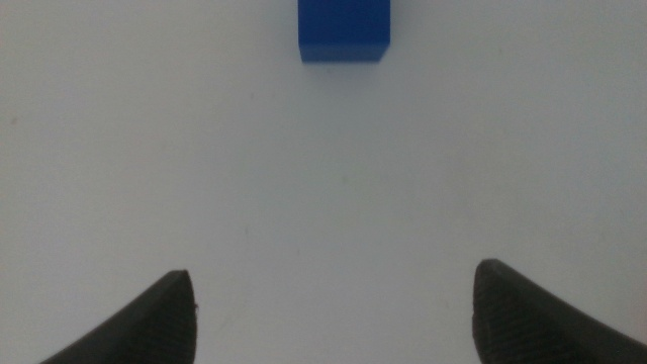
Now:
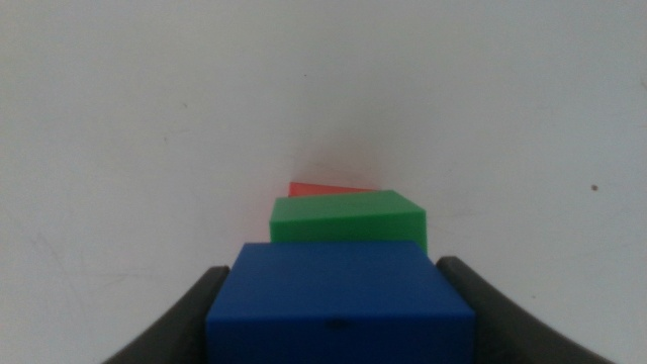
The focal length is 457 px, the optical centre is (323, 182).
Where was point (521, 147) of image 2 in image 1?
out of view
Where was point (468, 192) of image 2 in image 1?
out of view
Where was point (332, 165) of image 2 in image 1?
out of view
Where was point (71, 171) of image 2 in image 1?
[539, 238]
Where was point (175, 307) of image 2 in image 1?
on the gripper
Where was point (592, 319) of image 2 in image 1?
out of view
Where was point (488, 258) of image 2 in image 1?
out of view
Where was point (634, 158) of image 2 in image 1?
out of view
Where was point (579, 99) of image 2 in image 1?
out of view
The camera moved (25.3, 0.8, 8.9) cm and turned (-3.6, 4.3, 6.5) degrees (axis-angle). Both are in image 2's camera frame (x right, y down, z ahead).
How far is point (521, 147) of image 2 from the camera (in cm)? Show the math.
Match in image 1: out of view, so can't triangulate
Depth ~ 25.0 cm
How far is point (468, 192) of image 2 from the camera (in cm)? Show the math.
Match in image 1: out of view, so can't triangulate
Depth ~ 25.0 cm
